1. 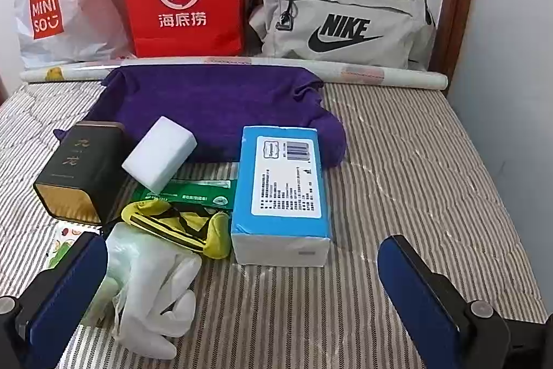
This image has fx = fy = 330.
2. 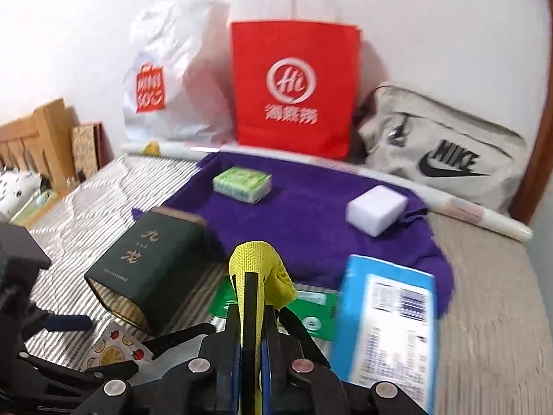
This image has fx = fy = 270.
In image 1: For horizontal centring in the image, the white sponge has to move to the right.
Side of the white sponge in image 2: right.
